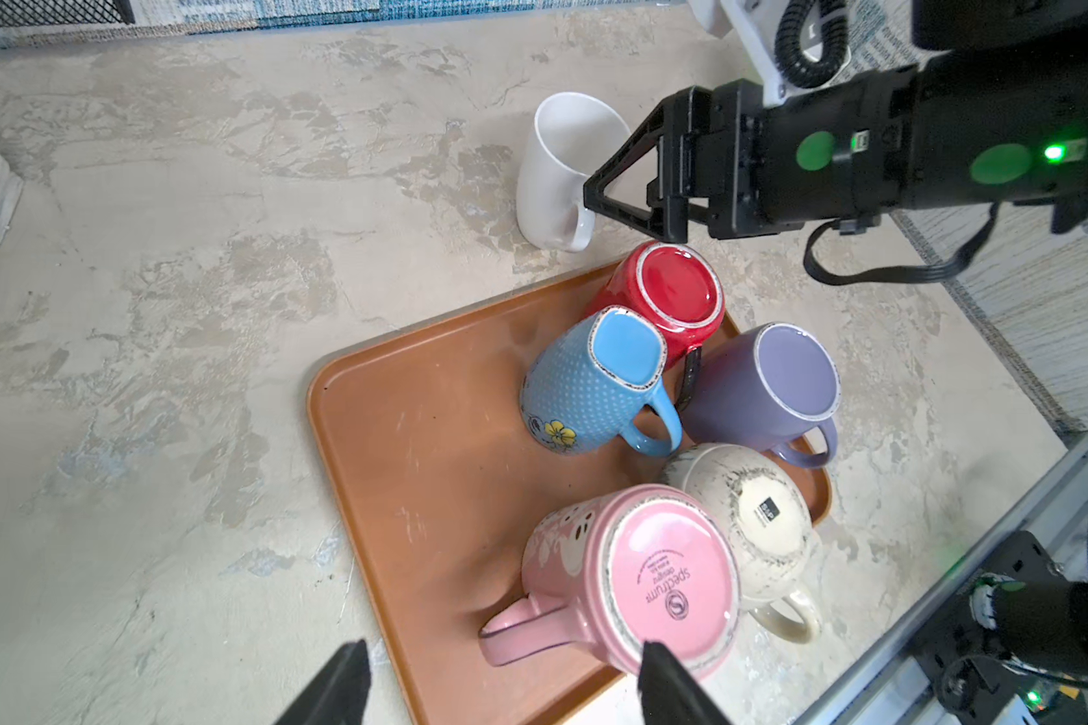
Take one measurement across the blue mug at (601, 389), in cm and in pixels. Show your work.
Real size ~ 9.4 cm
Endpoints: (599, 447), (604, 308)
Size in the image = sqrt((604 - 599)**2 + (447 - 308)**2) = 139 px
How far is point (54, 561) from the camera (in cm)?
25.6
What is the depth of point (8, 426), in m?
0.274
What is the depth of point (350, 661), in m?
0.084
